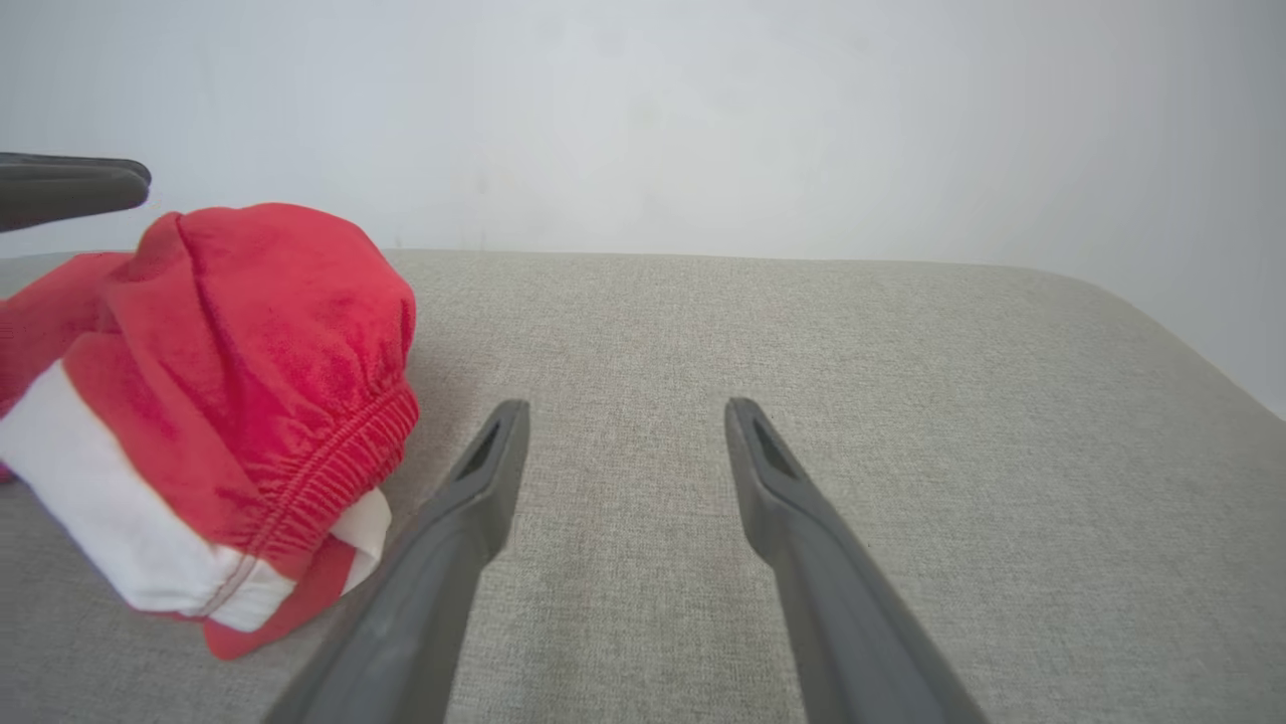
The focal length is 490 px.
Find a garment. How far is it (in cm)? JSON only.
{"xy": [232, 402], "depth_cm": 13.3}
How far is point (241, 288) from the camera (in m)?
0.147
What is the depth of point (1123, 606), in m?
0.154
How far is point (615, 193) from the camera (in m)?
0.520
